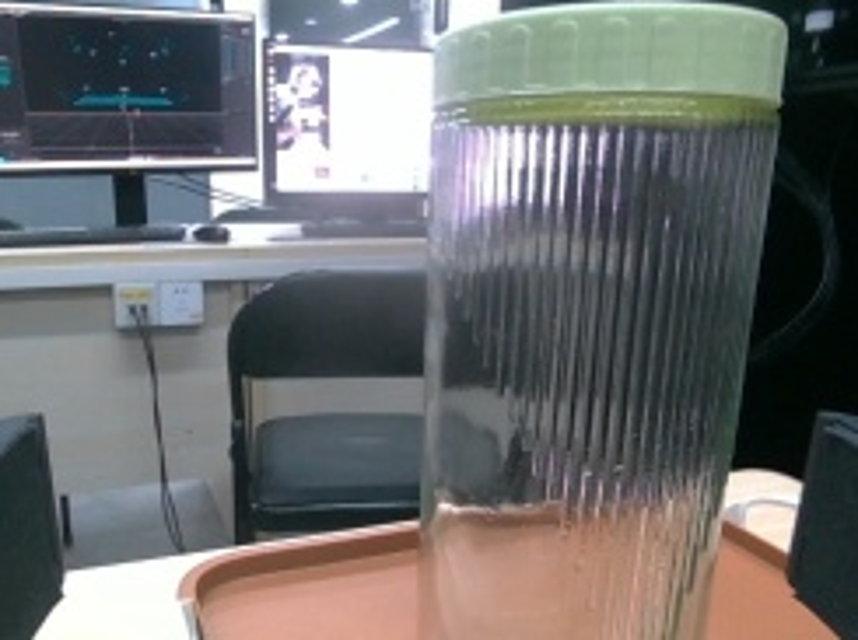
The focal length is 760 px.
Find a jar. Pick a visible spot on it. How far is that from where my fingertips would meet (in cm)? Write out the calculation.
Where the fingertips would meet: at (412, 438), depth ≈ 11.4 cm
Jar: at (597, 442), depth ≈ 16.6 cm
Forward = object depth − fingertip depth = 16.6 − 11.4 = 5.2 cm
Right of the fingertips ≈ 4.5 cm
Down from the fingertips ≈ 0.4 cm
Distance = √(forward² + right² + down²) = √(5.2² + 4.5² + 0.4²) = 6.9 cm
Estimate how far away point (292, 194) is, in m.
1.798
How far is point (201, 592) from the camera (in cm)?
30.2
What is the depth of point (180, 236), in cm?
161.9
